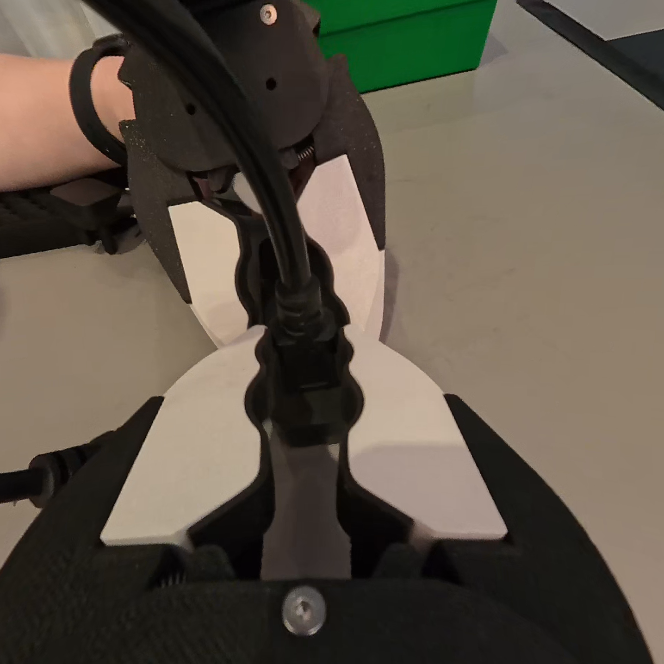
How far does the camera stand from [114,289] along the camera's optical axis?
0.24 meters

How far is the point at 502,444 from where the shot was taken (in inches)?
3.23

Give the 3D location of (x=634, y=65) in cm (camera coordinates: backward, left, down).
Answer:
(-33.3, -24.3, -21.5)

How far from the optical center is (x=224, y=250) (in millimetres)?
154

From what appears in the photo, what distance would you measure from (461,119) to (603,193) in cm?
12.6

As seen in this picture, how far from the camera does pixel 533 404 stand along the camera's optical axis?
0.554ft

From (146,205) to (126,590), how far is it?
0.14 m

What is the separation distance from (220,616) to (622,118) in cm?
38.0

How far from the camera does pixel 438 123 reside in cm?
31.5

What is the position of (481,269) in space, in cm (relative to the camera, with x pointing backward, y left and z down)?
(-21.9, -8.2, -3.4)

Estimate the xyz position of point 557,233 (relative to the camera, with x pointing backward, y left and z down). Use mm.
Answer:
(-229, -129, -56)

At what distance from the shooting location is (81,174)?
0.896 ft

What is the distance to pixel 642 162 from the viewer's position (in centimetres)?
25.9

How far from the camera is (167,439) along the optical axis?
0.257 feet

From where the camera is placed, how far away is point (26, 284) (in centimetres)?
25.0

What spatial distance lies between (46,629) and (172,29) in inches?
3.38
